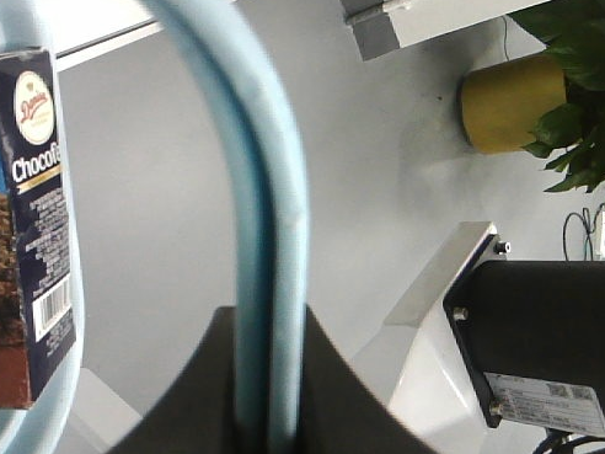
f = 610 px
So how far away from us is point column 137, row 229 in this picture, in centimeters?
Close to 107.8 cm.

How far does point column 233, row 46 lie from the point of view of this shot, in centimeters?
Somewhere near 7.7 cm.

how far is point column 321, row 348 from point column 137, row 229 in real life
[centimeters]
Close to 101.3 cm.

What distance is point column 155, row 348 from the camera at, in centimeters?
Maybe 109.1 cm.

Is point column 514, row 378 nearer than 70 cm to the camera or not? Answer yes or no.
Yes

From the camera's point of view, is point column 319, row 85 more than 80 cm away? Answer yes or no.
Yes

